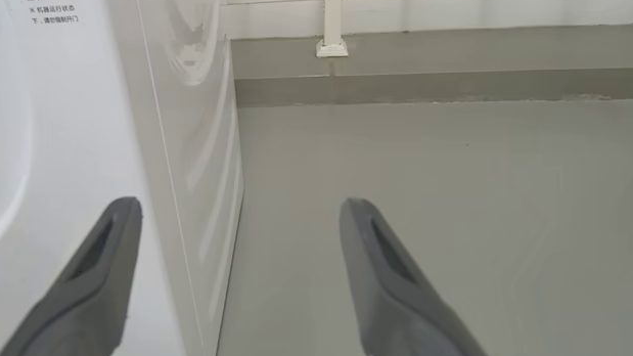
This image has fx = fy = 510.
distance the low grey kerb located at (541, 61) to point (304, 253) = 695 mm
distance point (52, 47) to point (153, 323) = 250 mm
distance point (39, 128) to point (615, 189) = 868 mm
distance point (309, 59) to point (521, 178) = 487 mm
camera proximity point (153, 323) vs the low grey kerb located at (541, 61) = Point (153, 323)
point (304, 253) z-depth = 763 mm
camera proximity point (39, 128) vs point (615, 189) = Point (39, 128)
